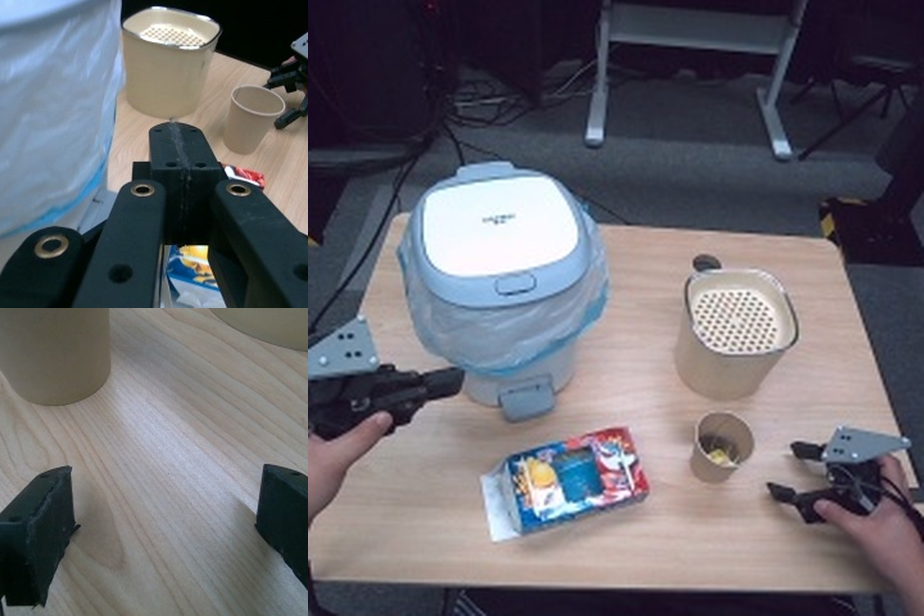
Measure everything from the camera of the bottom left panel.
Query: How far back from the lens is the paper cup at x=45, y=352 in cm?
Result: 11
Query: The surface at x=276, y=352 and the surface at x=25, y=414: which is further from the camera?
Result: surface at x=276, y=352
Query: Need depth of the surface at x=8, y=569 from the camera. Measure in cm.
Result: 6
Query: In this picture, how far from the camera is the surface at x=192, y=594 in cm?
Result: 9
